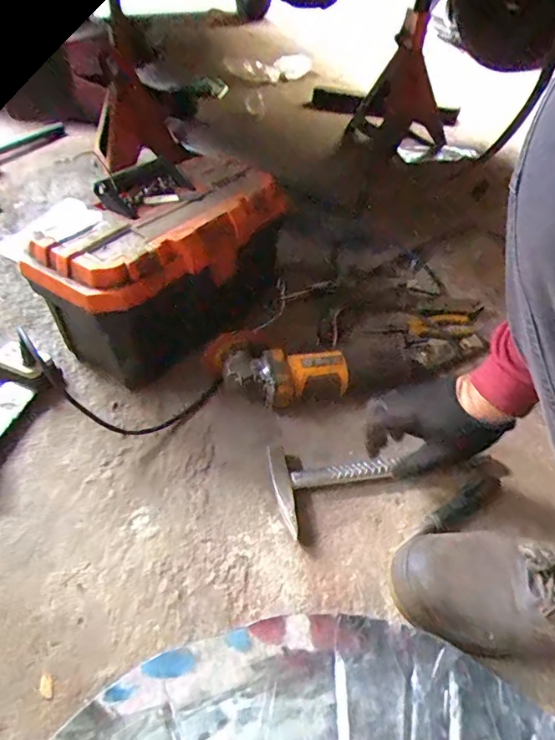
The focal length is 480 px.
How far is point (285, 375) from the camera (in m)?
0.619
